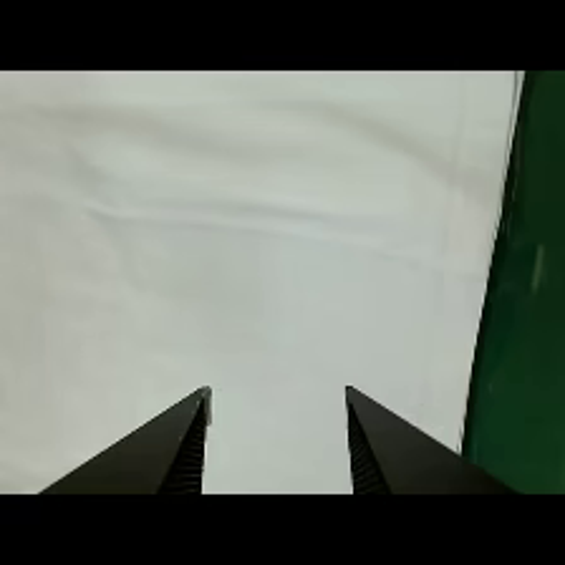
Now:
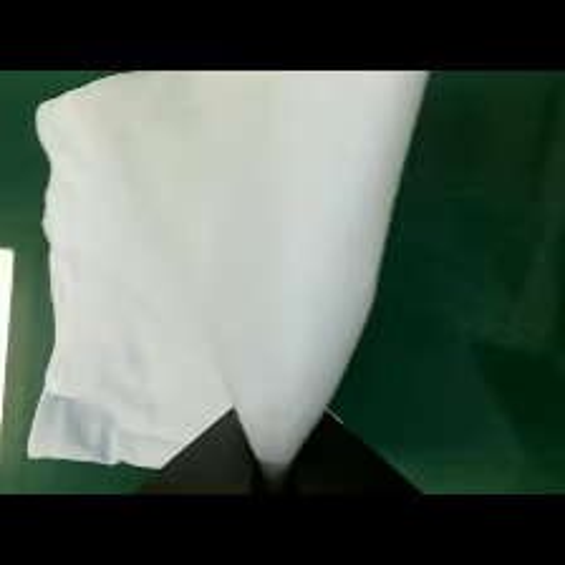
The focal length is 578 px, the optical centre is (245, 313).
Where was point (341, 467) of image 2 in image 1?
on the gripper
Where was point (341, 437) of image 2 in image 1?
on the gripper
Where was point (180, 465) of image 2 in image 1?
on the gripper
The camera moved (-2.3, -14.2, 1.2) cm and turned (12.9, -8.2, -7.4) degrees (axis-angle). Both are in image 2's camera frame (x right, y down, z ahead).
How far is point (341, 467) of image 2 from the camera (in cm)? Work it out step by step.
Match in image 1: it moves with the camera, so can't triangulate
Depth by eye ≈ 11.4 cm
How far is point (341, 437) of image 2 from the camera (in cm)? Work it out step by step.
Match in image 1: it moves with the camera, so can't triangulate
Depth by eye ≈ 12.9 cm
